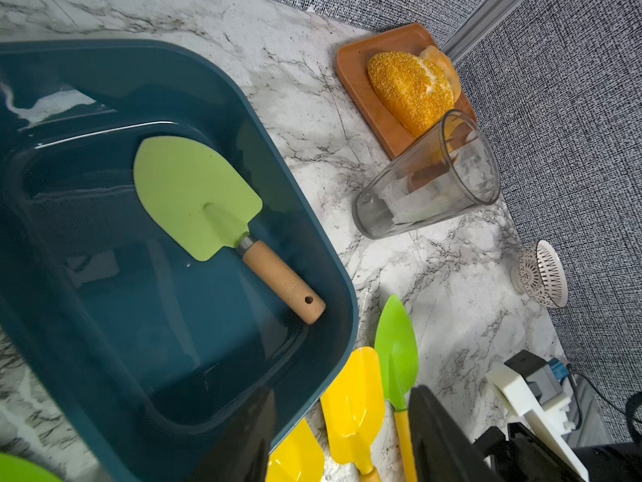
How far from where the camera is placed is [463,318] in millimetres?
373

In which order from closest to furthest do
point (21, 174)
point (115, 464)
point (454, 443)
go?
point (454, 443)
point (115, 464)
point (21, 174)

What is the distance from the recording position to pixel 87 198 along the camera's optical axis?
0.19 meters

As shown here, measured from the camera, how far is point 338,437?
23.2 cm

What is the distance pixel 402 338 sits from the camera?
291mm

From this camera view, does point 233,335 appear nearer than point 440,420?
No

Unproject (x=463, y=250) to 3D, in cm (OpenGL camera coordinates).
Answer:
(22.7, -1.4, -41.5)

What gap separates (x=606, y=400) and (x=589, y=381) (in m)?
0.04

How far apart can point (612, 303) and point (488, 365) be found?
33.1 centimetres

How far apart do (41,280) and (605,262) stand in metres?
0.76

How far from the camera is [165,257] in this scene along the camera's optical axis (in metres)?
0.21

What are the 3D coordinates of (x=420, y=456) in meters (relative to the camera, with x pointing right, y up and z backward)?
(0.030, -0.061, -0.079)

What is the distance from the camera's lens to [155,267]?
0.20m

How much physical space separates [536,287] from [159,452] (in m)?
0.51

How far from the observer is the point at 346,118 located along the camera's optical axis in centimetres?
35.0

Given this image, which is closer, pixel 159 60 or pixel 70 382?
pixel 70 382

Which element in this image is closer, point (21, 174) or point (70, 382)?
point (70, 382)

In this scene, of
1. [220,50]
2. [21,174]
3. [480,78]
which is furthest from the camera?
[480,78]

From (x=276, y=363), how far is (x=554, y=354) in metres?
0.56

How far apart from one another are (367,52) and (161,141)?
1.057ft

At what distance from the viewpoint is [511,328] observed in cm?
43.2

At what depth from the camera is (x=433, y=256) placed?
37.3 centimetres

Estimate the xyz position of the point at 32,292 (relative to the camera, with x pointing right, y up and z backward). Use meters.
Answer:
(-0.146, -0.025, -0.147)
